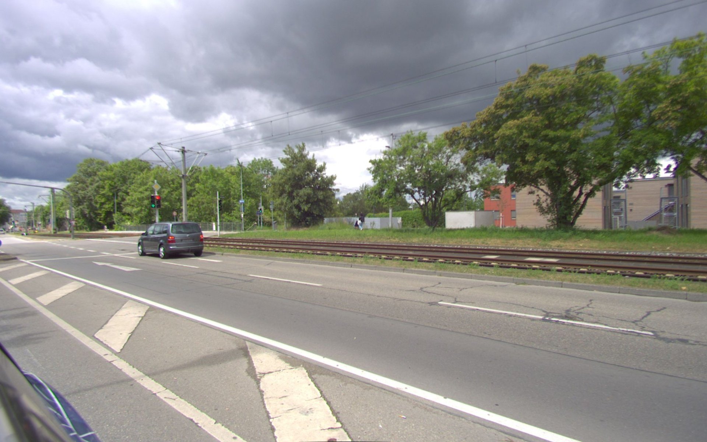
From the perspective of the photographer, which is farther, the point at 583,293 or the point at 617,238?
the point at 617,238

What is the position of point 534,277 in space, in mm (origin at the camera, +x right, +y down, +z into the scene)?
(4380, 1319, 8618)

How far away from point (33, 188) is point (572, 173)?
153 ft

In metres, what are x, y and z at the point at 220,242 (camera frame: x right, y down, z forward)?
(-10.10, 1.72, 29.01)

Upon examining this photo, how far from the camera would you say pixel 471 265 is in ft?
38.1

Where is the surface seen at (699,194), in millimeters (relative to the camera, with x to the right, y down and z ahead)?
(25601, -1804, 26724)

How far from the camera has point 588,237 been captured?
16849mm

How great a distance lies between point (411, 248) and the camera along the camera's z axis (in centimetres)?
1905

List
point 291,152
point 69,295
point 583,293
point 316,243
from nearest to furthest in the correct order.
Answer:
point 583,293
point 69,295
point 316,243
point 291,152

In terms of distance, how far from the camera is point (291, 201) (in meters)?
40.6

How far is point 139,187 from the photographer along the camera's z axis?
77.2 m

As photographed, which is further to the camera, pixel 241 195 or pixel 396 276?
pixel 241 195

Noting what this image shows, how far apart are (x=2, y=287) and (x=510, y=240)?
19031 mm

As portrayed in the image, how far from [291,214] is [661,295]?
35642 mm

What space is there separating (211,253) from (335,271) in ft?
30.2

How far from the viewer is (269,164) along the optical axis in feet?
196

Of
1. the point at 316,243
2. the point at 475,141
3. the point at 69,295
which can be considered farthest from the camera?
the point at 316,243

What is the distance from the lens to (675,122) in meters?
13.7

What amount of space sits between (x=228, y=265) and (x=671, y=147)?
19515 millimetres

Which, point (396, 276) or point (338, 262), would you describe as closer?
point (396, 276)

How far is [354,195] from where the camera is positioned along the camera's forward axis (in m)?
74.9

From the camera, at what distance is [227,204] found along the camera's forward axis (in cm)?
5546

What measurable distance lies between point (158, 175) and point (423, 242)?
73.5 m
